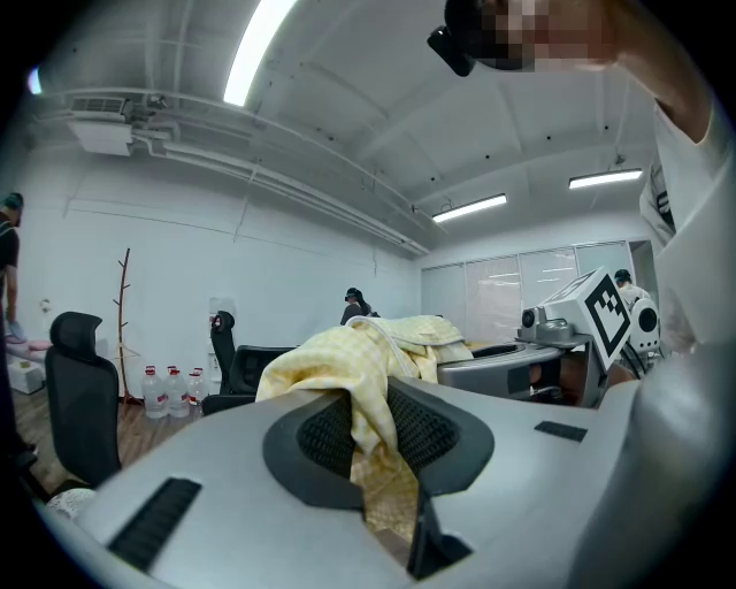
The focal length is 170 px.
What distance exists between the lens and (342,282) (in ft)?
9.414

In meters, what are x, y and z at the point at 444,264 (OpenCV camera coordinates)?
(1.703, -0.668, 3.698)

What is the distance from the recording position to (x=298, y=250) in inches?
93.98

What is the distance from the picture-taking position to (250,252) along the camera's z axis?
6.321 feet

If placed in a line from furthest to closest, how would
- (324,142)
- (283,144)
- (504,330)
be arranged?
(504,330), (324,142), (283,144)

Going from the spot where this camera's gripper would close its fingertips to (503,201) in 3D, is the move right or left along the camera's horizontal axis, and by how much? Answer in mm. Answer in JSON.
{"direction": "right", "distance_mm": 1900}

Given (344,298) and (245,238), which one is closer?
(245,238)

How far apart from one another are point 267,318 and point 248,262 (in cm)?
73.7

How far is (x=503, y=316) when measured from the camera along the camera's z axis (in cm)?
274.7

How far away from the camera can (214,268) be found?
162.1 centimetres

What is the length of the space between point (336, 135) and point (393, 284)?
2959 mm

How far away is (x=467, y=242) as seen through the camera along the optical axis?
336.2cm

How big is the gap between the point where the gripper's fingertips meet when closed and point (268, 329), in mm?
2340

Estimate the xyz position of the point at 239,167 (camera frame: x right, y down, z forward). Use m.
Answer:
(-1.450, -1.425, 1.432)

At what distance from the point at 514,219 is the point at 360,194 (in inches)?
120.87

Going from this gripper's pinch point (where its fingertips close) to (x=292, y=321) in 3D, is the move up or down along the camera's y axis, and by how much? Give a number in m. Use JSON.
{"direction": "down", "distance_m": 0.329}

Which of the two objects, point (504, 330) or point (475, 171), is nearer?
point (475, 171)

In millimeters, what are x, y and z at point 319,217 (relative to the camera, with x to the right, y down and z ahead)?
(-809, -1239, 2655)

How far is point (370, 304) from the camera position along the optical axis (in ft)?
10.668

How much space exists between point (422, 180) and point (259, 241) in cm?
297.5

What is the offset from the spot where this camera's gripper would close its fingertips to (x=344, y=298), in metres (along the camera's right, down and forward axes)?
(-0.412, 0.028, 2.763)

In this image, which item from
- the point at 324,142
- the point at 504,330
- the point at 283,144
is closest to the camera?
the point at 283,144

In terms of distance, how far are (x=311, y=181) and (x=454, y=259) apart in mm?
3201

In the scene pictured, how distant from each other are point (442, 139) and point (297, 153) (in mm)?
2081

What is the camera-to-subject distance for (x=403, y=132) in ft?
6.434

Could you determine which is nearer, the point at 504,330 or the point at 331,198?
the point at 331,198

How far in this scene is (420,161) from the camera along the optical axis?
8.064 ft
